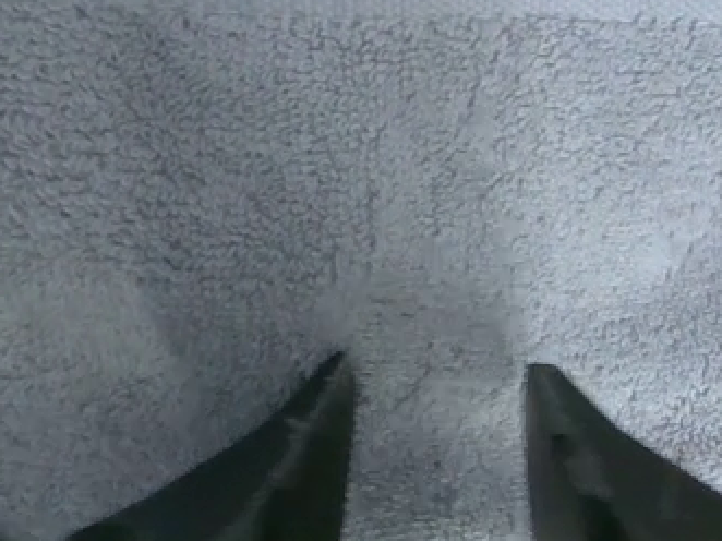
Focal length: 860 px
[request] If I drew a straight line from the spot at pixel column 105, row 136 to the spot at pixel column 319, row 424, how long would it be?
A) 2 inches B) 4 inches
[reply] A
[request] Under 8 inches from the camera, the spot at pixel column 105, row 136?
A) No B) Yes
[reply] B
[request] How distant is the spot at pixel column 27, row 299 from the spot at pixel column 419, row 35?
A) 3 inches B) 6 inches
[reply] A
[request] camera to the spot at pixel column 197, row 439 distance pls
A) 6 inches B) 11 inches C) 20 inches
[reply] A
